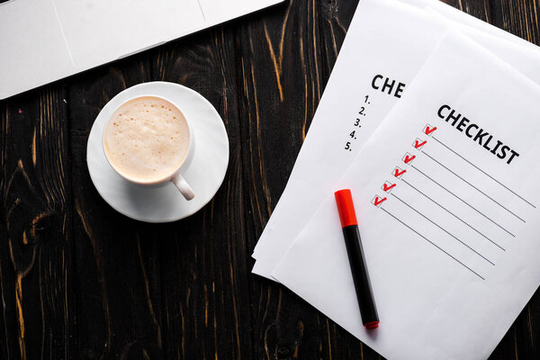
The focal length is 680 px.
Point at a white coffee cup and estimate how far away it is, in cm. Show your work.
Pixel: (174, 170)
Endpoints: (119, 105), (193, 197)
Size in the image = √((193 - 119)² + (197 - 105)²) = 118 px
Actual size ≈ 11.0 cm
Depth = focal length × actual size / size in the image = 680 × 11.0 / 118 = 63.4 cm
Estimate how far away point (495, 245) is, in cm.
67.7
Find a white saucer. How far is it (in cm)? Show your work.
Pixel: (194, 175)
Endpoints: (106, 200), (220, 117)
Size in the image = √((220 - 106)² + (200 - 117)²) = 141 px
Actual size ≈ 14.1 cm
Depth = focal length × actual size / size in the image = 680 × 14.1 / 141 = 68.0 cm
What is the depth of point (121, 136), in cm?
64.6
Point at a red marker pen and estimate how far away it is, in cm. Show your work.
Pixel: (355, 257)
Endpoints: (341, 191), (372, 328)
Size in the image = √((372 - 341)² + (328 - 191)²) = 140 px
Actual size ≈ 13.9 cm
Depth = focal length × actual size / size in the image = 680 × 13.9 / 140 = 67.5 cm
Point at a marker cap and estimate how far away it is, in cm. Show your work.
Pixel: (346, 207)
Endpoints: (341, 190), (350, 225)
Size in the image = √((350 - 341)² + (225 - 190)²) = 36 px
Actual size ≈ 3.6 cm
Depth = focal length × actual size / size in the image = 680 × 3.6 / 36 = 68.0 cm
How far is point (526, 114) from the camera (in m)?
0.681
